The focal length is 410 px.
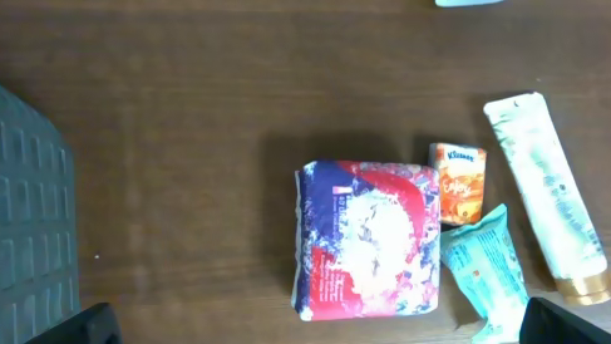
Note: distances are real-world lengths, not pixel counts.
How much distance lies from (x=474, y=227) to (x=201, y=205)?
26.1 centimetres

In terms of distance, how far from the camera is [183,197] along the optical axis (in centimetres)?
38.7

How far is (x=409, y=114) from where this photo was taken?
0.415 metres

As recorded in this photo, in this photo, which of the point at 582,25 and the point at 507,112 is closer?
the point at 507,112

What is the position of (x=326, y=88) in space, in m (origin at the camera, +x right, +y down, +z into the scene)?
(0.022, -0.083, 0.409)

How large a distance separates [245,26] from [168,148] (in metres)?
0.141

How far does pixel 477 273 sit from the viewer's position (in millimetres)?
364

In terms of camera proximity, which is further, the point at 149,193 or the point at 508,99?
the point at 508,99

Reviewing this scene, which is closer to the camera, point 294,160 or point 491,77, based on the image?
point 294,160

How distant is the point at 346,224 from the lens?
33.8cm

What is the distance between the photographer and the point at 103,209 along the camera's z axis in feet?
1.245

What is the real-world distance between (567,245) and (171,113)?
0.407m

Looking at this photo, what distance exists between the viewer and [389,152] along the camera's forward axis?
1.342 feet

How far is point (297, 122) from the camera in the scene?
1.323 feet

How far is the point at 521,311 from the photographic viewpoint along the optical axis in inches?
14.00

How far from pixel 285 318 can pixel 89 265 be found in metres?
0.184

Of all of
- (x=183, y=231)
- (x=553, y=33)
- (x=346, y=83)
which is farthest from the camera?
(x=553, y=33)

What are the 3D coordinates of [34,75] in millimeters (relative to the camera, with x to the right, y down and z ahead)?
(-249, -88, 385)

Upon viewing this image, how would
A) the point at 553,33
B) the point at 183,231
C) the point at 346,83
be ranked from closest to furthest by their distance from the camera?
1. the point at 183,231
2. the point at 346,83
3. the point at 553,33

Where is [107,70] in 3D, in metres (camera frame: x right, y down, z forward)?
(-0.186, -0.095, 0.391)

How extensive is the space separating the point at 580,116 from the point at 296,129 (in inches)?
12.31

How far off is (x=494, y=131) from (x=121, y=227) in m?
0.382

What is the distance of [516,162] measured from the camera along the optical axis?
1.332 feet
